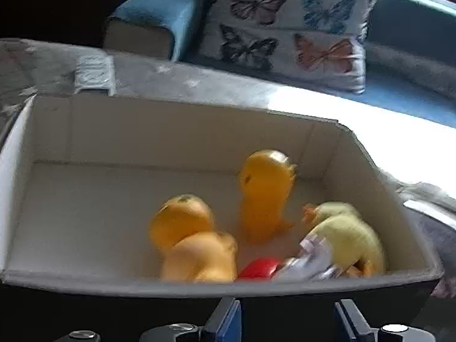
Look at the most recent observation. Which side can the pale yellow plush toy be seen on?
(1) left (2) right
2
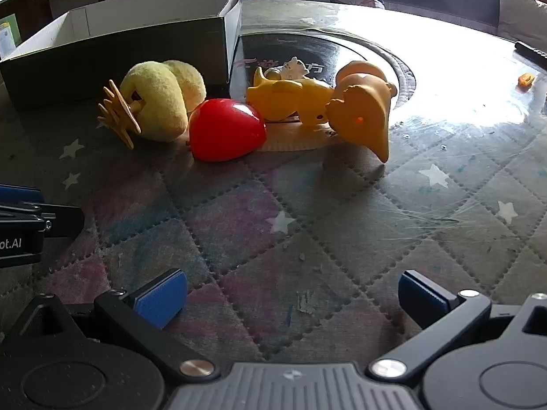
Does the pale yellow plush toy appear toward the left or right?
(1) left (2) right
1
